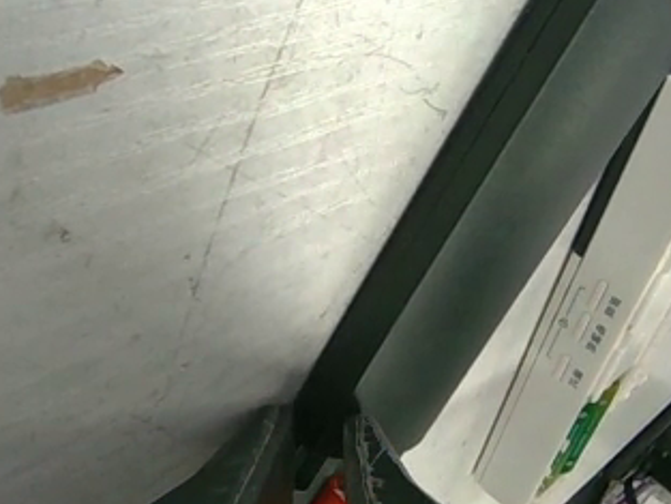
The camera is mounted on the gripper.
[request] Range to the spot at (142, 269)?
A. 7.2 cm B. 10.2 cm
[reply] B
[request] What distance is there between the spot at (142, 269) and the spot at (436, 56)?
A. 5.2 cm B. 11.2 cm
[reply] A
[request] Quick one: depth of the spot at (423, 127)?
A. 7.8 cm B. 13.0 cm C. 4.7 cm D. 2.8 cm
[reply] B
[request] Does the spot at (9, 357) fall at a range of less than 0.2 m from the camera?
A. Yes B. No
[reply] A
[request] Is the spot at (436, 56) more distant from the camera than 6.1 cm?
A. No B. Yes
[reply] B
